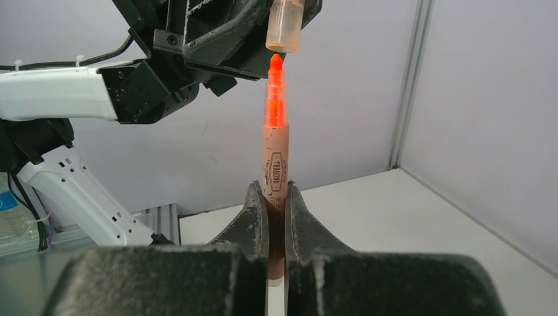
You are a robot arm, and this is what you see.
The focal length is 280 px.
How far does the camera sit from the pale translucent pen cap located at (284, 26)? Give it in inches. 4.1 inches, roughly.
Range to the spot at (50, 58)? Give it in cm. About 55.0 centimetres.
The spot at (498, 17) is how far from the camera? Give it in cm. 60.8 centimetres or so.
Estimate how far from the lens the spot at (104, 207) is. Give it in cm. 41.7 centimetres from the camera.
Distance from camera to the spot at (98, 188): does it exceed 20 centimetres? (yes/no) Yes.
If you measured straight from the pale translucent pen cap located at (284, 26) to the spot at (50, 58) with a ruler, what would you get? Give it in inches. Roughly 25.7 inches.
